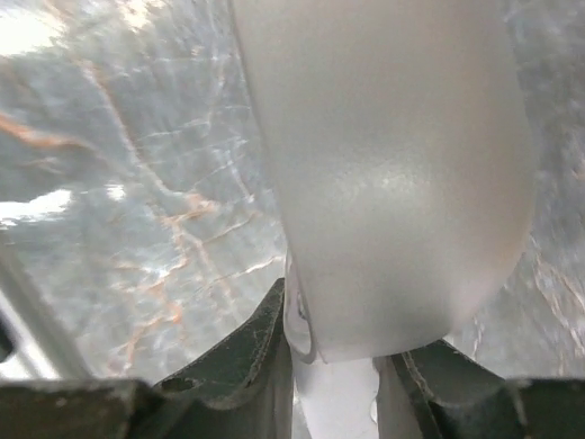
The estimated depth of the surface at (581, 112) from the camera is 6 inches.
Seen from the camera, the surface at (125, 299) lies at a depth of 10 inches.
Relative to the camera, the surface at (440, 233) sits at a depth of 3 inches.
Of the surface at (329, 125) and the surface at (44, 365), nearest the camera position is the surface at (329, 125).
In terms of distance to the camera, between the surface at (393, 137) and the surface at (59, 251) the larger belongs to the surface at (59, 251).
